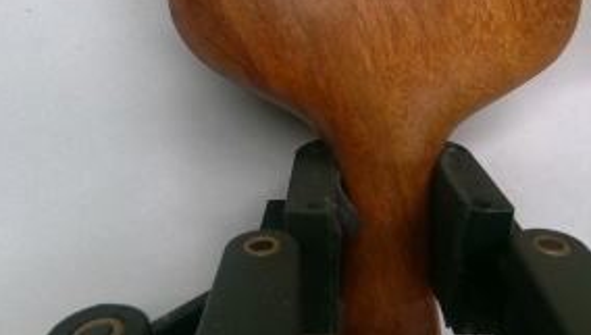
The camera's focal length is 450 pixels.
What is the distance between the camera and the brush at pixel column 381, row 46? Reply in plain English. Estimated at 0.073 m.
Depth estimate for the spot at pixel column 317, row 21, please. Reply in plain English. Somewhere near 0.072 m.
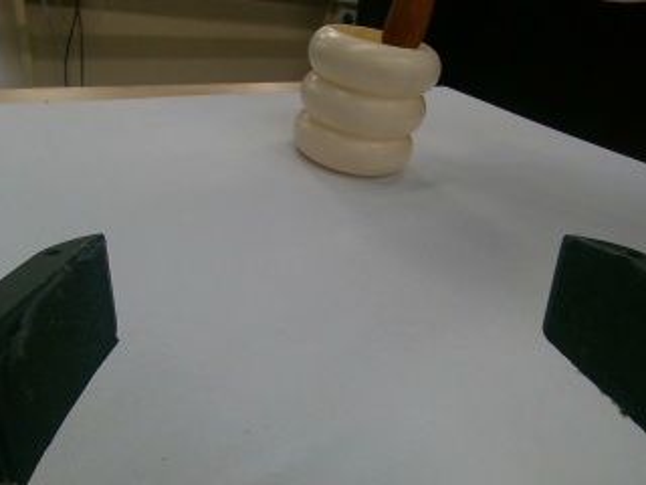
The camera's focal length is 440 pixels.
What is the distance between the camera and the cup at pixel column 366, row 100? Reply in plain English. Estimated at 0.326 m.
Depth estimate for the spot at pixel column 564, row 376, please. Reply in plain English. Somewhere near 0.222 m.
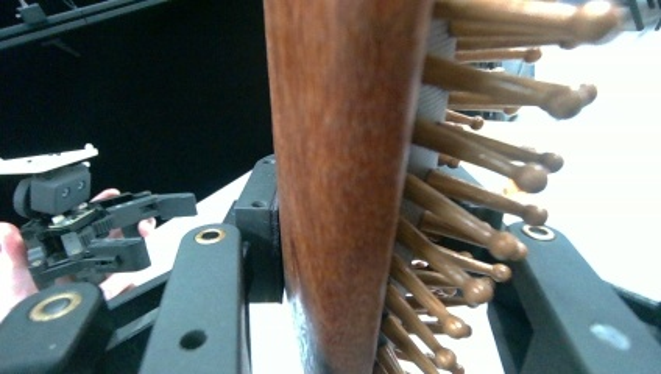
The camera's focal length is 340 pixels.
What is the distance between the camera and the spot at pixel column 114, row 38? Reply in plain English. Estimated at 0.960 m.
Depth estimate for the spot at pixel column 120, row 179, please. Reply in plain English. Somewhere near 1.090 m.
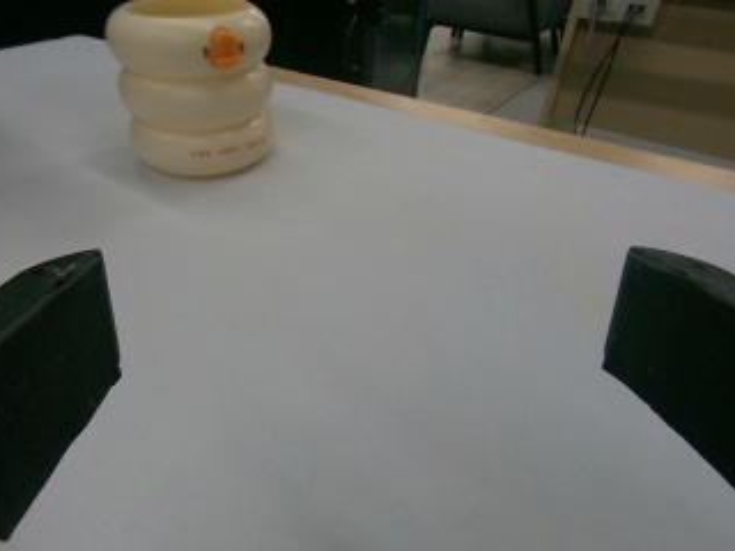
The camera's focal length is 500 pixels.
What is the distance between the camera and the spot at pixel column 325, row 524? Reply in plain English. Estimated at 0.155 m.
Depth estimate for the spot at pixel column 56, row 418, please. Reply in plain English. Somewhere near 0.068 m.
